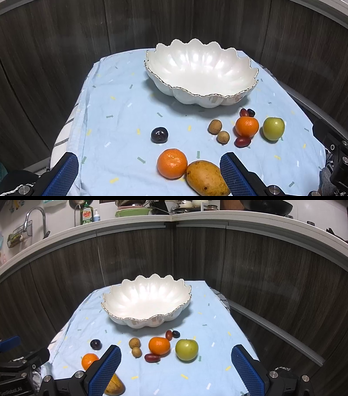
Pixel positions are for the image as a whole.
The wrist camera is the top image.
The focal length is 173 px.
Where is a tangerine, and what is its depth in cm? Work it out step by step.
Pixel: (172, 163)
Opposite edges: (156, 164), (187, 164)
Span in the image = 187 - 156 = 31 px
Actual span: about 4.4 cm
Distance = focal length * actual span / span in the image = 173 * 4.4 / 31 = 24.6 cm
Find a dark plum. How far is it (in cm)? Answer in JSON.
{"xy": [159, 134], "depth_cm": 28.7}
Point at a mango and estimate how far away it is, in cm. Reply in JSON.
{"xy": [207, 183], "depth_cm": 20.1}
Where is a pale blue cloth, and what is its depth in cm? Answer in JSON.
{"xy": [123, 194], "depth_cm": 22.3}
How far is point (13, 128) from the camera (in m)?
0.526
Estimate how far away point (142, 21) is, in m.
0.633
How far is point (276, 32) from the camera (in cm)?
45.0
